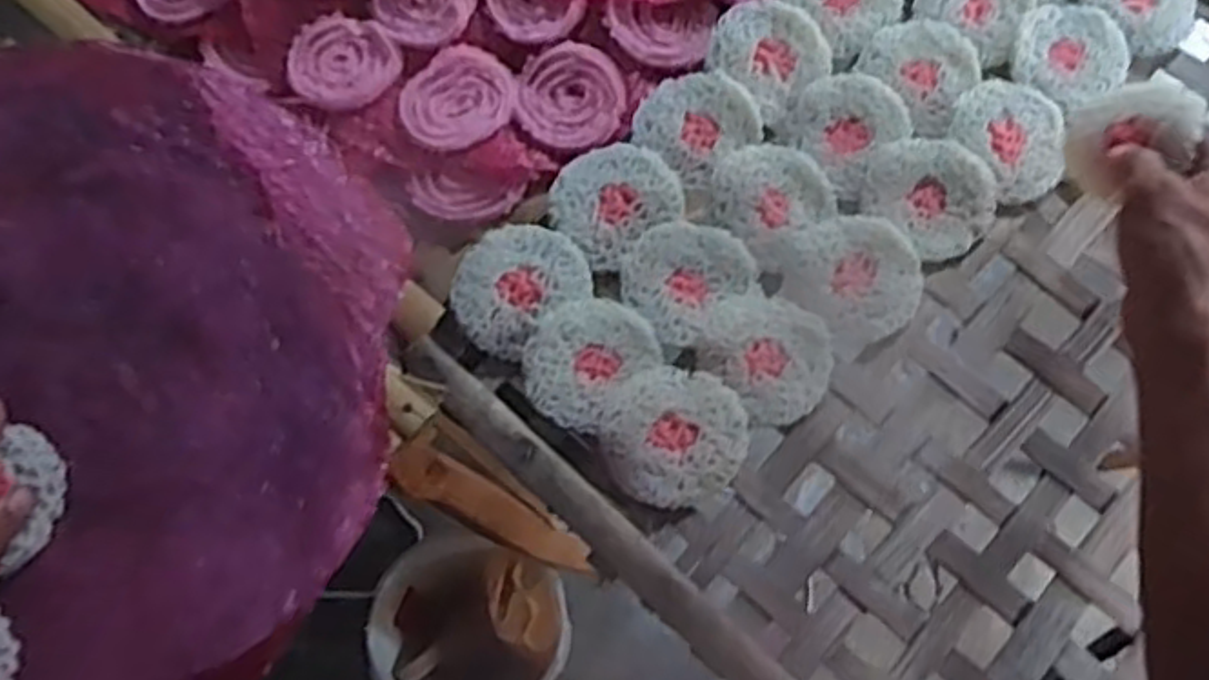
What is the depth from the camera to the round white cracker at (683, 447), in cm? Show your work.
Opposite edges: (597, 438), (751, 438)
Real size parallel to the image plane ≈ 8.7 cm
Size in the image = 751 − 597 = 154 px
Focal length ≈ 1020 px
Distance from the camera = focal length × real size ÷ size in the image = 1020 × 8.7 ÷ 154 = 57.6 cm
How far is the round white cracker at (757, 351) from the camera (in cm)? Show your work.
Opposite edges: (696, 358), (834, 359)
Real size parallel to the image plane ≈ 8.0 cm
Size in the image = √((834 − 696)² + (359 − 358)²) = 138 px
Distance from the camera = focal length × real size ÷ size in the image = 1020 × 8.0 ÷ 138 = 59.1 cm
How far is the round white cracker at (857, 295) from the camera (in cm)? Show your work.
Opposite edges: (796, 230), (900, 330)
Real size parallel to the image plane ≈ 8.6 cm
Size in the image = √((900 − 796)² + (330 − 230)²) = 144 px
Distance from the camera = focal length × real size ÷ size in the image = 1020 × 8.6 ÷ 144 = 60.9 cm
